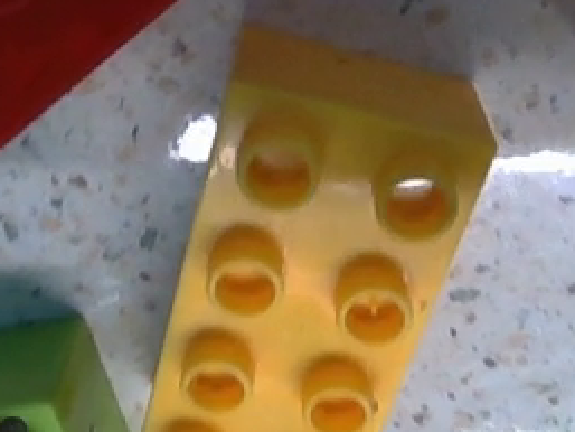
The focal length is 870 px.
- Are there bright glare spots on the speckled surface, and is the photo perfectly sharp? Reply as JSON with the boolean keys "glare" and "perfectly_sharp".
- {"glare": true, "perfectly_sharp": false}
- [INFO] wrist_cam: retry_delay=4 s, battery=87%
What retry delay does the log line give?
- 4 s
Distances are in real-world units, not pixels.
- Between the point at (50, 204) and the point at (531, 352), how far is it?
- About 7.6cm, straight-line.
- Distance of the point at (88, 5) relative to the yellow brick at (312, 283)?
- Around 4.3cm.
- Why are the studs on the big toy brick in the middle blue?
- They aren't blue; the studs are yellow like the rest of that brick.
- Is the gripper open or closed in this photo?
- It can't be told from this photo, because the gripper's jaws aren't clearly in view.
